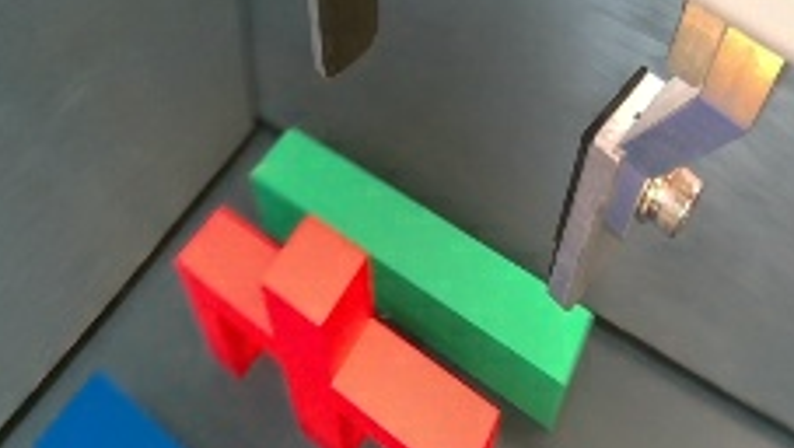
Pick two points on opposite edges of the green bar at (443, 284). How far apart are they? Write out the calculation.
Real size ≈ 19.8 cm
Edges: (261, 161), (571, 371)
Size in pixels = √((571 − 261)² + (371 − 161)²) = 374 px
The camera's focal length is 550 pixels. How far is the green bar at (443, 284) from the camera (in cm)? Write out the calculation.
Distance from the camera = focal length × real size ÷ size in pixels = 550 × 19.8 ÷ 374 = 29.1 cm
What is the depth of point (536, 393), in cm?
27.7
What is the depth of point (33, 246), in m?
0.292
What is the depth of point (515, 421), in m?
0.291
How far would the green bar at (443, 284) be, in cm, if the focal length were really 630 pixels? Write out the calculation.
Distance from the camera = focal length × real size ÷ size in pixels = 630 × 19.8 ÷ 374 = 33.4 cm
